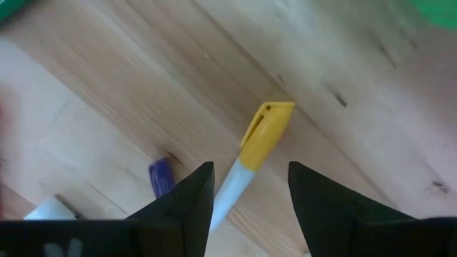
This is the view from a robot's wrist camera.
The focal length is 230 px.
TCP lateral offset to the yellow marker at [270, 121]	9 millimetres to the right
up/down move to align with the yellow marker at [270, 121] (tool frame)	21 millimetres up
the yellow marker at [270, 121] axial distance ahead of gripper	7 millimetres
